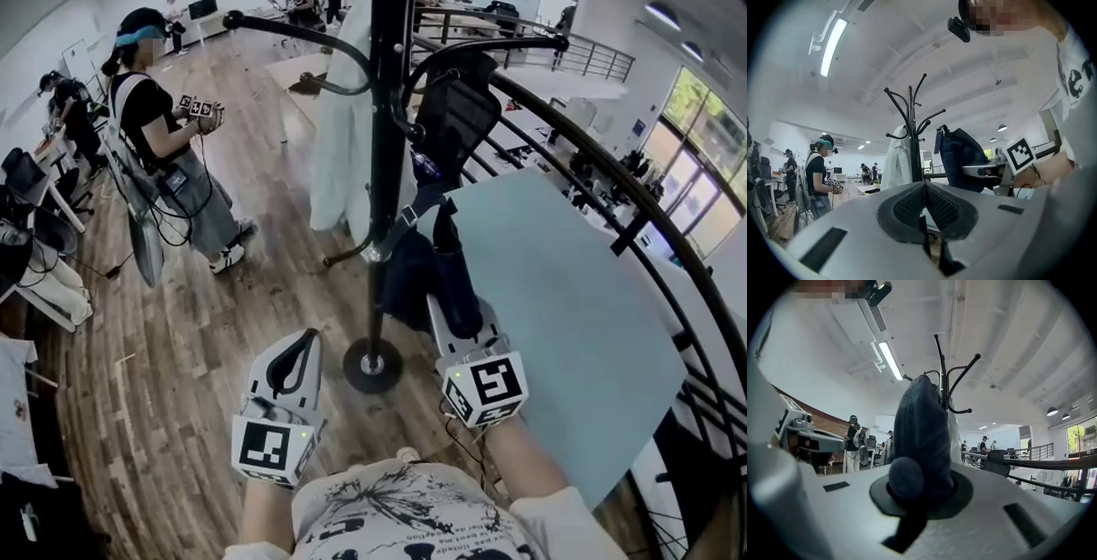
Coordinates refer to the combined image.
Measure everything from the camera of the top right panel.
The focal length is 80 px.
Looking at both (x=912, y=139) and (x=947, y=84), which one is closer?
(x=912, y=139)

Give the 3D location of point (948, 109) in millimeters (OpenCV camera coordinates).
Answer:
(1221, -1452, 3685)

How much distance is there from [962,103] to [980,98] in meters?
0.790

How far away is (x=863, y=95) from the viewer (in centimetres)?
216.3

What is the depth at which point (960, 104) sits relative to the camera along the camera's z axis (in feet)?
11.091

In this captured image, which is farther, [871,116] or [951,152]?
[871,116]

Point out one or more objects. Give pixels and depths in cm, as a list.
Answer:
- bag [960,158]: 21.7 cm
- stand [912,141]: 41.2 cm

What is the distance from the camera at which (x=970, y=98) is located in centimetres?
298.7

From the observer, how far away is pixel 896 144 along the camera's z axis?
49.4cm

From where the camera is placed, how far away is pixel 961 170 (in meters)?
0.212

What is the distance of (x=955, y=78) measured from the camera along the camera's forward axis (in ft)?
7.032

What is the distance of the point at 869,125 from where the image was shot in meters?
2.724

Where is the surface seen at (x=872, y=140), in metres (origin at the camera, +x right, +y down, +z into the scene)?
(-1.807, 0.003, 2.738)

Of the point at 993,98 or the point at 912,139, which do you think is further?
the point at 993,98

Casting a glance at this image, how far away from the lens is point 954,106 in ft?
11.382

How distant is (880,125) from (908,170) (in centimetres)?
319.5

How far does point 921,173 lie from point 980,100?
4162 mm

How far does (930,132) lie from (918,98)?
113.22 inches
